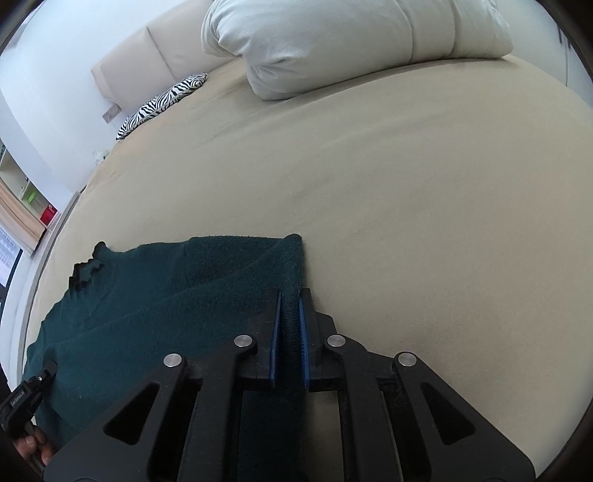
Question: How far away from the viewer does the point at column 112, row 197 sit? Measure in cm. A rough figure will do.
Answer: The depth is 35 centimeters.

Question: Which of these two is further from the camera: the point at column 461, row 321, the point at column 239, row 314?
Answer: The point at column 239, row 314.

Question: Measure the point at column 272, row 277 to the point at column 172, row 370, straight line. Measure in cm. A rough figure will do.
Answer: They're about 8 centimeters apart.

Question: Distance from camera to the point at column 446, row 246 minus distance to the point at column 172, row 370: what is it? Measure in cm. A rough figure will do.
Answer: Just about 5 centimeters.

